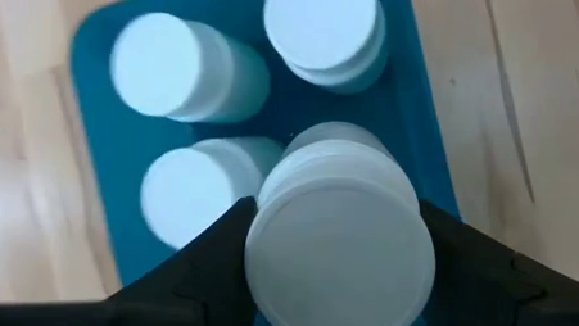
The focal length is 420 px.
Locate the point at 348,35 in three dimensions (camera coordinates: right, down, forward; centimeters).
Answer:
(1.8, -3.9, 12.5)

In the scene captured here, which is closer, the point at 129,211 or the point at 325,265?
the point at 325,265

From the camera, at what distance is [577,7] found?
0.170m

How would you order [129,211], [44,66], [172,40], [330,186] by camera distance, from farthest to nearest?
1. [44,66]
2. [129,211]
3. [172,40]
4. [330,186]

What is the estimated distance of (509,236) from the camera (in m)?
0.185

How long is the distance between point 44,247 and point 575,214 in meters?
0.282

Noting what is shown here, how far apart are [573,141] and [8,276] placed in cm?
31.8

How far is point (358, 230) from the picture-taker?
7.7cm

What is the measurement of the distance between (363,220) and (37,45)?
243 millimetres

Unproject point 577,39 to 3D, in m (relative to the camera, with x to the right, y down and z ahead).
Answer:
(0.122, -0.053, 0.171)

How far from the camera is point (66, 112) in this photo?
0.240m

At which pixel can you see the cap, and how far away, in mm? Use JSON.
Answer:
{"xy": [267, 247], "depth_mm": 79}

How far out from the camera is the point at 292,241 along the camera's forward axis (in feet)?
0.258

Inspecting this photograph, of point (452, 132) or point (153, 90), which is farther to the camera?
point (452, 132)

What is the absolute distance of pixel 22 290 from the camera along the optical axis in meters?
0.259

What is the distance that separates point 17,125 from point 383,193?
0.252 meters

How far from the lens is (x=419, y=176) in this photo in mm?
192

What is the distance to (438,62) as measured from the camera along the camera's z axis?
7.33 inches
